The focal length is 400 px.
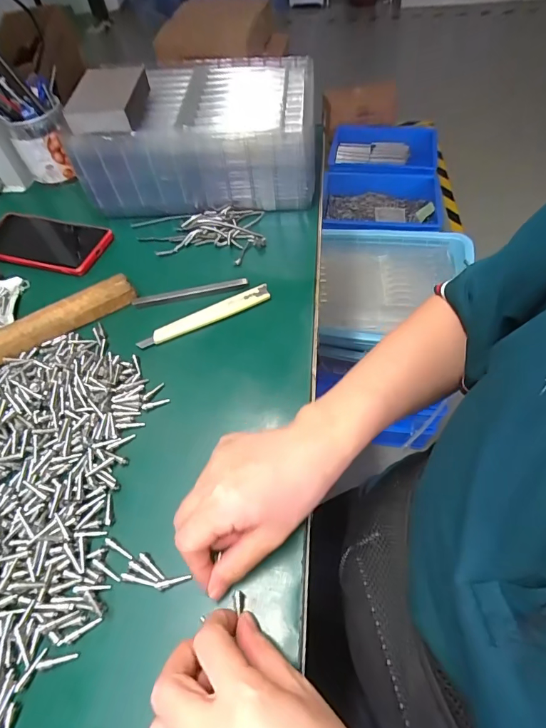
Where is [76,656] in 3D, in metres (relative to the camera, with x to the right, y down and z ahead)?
(-0.125, 0.187, 0.257)

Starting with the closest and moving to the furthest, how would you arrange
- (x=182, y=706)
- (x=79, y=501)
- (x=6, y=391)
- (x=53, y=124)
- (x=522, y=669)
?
1. (x=522, y=669)
2. (x=182, y=706)
3. (x=79, y=501)
4. (x=6, y=391)
5. (x=53, y=124)

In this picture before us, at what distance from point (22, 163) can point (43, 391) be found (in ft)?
1.197

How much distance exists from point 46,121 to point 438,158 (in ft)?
5.736

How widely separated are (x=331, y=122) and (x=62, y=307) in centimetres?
152.8

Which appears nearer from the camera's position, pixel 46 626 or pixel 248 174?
pixel 46 626

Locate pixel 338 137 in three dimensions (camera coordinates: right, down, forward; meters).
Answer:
(0.256, -0.889, 1.580)

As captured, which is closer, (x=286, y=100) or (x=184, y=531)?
(x=184, y=531)

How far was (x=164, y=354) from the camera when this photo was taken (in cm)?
38.7

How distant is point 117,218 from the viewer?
51.3 cm

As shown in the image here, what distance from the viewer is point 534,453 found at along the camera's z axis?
189mm

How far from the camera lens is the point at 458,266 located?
827mm

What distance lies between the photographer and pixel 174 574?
0.279 meters

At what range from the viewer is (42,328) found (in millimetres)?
401

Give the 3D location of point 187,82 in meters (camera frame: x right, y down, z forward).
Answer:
(-0.100, -0.331, 0.474)

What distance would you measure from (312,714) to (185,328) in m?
0.309

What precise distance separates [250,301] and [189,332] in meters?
0.070

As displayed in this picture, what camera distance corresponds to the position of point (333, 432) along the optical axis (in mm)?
280

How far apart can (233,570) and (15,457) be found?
21.1 centimetres

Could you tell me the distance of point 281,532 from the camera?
261 mm

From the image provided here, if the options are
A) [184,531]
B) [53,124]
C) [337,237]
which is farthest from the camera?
[337,237]

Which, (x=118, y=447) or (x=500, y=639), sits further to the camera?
(x=118, y=447)

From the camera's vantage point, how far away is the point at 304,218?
503mm
